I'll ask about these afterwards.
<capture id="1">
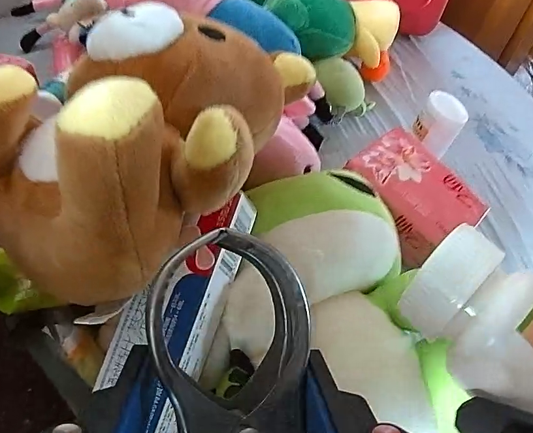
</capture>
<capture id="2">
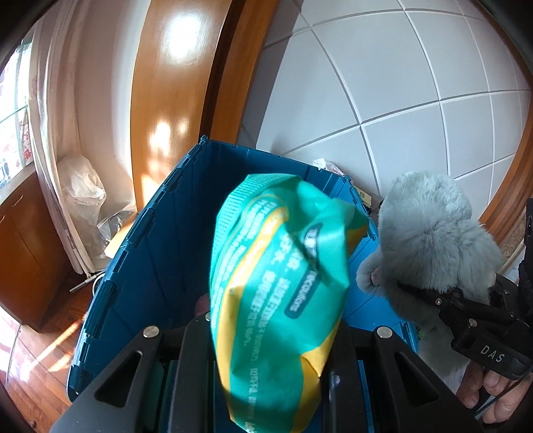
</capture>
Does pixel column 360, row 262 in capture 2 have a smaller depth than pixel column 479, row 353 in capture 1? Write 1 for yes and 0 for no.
0
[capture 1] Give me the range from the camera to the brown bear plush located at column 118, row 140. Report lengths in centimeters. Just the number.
10.3
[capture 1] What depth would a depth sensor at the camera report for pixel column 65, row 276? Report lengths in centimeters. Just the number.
13.7
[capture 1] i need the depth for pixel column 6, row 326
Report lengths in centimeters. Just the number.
15.7
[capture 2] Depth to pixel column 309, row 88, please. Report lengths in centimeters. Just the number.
58.7
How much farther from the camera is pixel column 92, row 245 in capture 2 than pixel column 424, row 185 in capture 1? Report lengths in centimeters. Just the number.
64.8
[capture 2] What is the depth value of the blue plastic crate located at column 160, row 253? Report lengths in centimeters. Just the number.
27.5
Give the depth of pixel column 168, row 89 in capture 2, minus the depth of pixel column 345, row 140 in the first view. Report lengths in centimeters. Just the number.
8.8
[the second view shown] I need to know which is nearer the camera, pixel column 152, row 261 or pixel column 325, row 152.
pixel column 152, row 261
